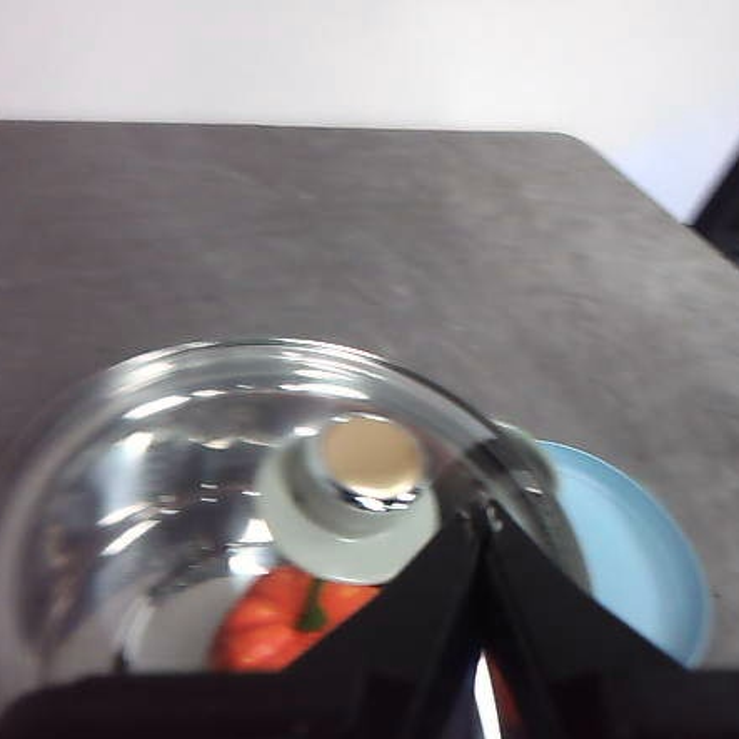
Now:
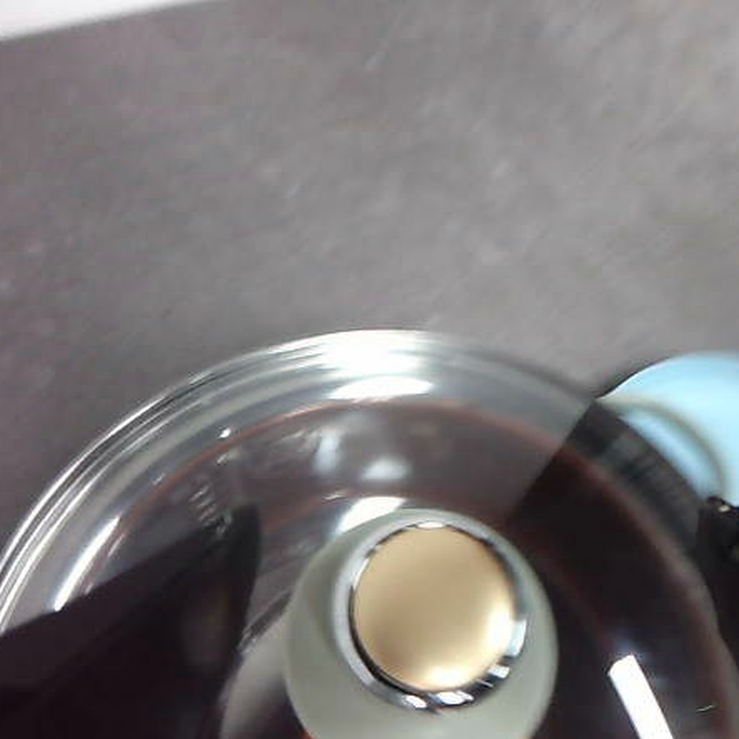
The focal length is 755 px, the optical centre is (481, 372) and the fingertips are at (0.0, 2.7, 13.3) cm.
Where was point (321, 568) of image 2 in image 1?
[286, 451]
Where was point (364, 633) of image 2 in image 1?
[324, 461]
